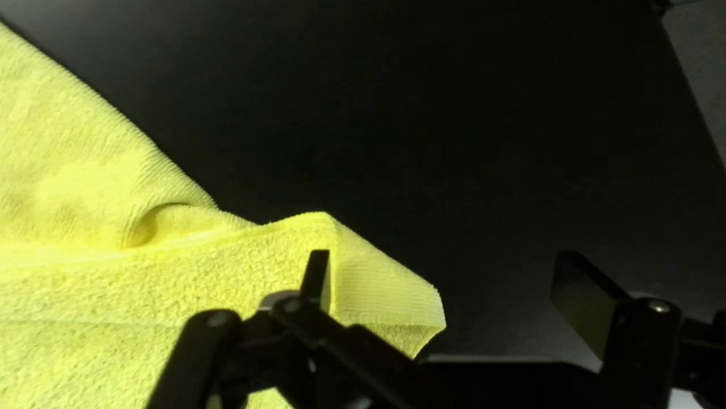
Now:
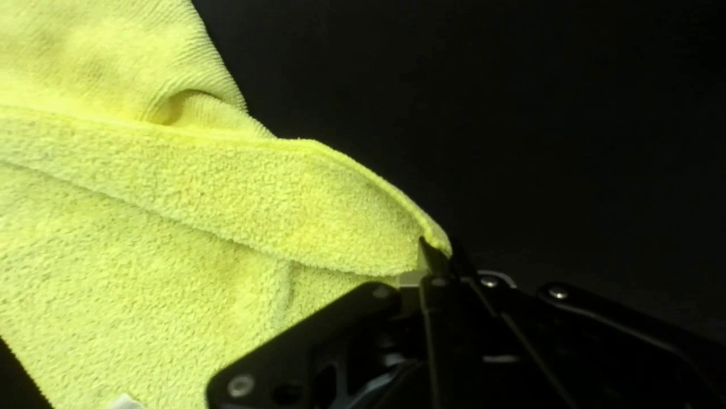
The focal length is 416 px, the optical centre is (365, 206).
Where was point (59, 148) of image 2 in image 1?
[55, 295]
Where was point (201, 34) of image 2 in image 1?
[153, 153]
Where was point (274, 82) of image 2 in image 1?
[235, 171]
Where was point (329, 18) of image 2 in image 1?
[268, 99]
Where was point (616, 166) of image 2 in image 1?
[576, 147]
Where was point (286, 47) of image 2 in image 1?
[235, 137]
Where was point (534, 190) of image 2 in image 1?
[506, 193]
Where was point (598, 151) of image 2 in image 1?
[554, 139]
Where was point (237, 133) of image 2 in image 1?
[213, 231]
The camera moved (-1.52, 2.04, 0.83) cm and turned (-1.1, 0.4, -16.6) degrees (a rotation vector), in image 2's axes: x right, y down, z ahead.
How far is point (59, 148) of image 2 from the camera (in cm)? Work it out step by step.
In image 1: (55, 295)
Lens distortion: small
With the camera's turn undone = (55, 295) rotated by (1.1, -0.4, 16.6) degrees = (40, 194)
Parallax in y = 194 − 148 = 46 px
Pixels from centre = 194 − 206 = -12 px
Depth = (focal length × move down − pixels from centre × move ahead) ÷ parallax = (416 × 2.04 − (-12) × 0.83) ÷ 46 = (848.64 − (-9.96)) ÷ 46 = 858.6 ÷ 46 = 18.7 cm
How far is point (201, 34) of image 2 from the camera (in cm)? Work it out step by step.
In image 1: (153, 153)
Lens distortion: small
With the camera's turn undone = (153, 153) rotated by (1.1, -0.4, 16.6) degrees = (174, 85)
Parallax in y = 85 − 34 = 51 px
Pixels from centre = 85 − 206 = -121 px
Depth = (focal length × move down − pixels from centre × move ahead) ÷ parallax = (416 × 2.04 − (-121) × 0.83) ÷ 51 = (848.64 − (-100.43)) ÷ 51 = 949.07 ÷ 51 = 18.6 cm
